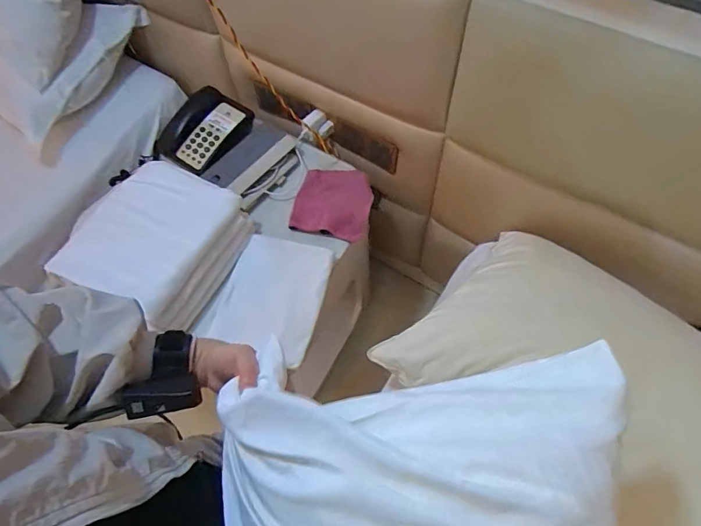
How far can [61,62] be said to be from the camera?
3.523 feet

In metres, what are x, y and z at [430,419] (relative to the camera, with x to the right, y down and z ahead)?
(0.073, 0.142, 0.407)

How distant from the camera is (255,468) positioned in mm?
381

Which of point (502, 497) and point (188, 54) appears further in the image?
point (188, 54)

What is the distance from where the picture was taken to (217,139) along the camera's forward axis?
1.046 meters

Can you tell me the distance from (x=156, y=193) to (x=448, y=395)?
734mm

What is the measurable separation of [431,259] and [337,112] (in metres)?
0.497

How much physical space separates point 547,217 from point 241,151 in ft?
2.295

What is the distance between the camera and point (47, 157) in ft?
3.918

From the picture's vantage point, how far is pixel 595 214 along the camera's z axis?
0.906 m

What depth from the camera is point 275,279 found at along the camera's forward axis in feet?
2.982

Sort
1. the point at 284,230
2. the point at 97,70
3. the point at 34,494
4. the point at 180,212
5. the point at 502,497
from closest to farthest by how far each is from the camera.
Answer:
the point at 34,494 → the point at 502,497 → the point at 180,212 → the point at 284,230 → the point at 97,70

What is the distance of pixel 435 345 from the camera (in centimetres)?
75.4

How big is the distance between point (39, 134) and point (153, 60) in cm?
36.6

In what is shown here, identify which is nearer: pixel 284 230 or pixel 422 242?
pixel 284 230

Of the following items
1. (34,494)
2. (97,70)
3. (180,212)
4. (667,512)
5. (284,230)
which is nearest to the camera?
(34,494)

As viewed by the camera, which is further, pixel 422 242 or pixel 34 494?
pixel 422 242

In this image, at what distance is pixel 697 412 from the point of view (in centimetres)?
64.6

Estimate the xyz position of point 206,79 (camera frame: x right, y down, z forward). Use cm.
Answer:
(-40.8, -51.9, 126.4)

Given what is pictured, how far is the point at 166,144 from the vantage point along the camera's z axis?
3.534ft

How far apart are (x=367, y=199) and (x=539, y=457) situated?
68.8cm

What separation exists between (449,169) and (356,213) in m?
0.264

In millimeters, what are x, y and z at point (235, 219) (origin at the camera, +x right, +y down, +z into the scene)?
(-228, -86, 884)
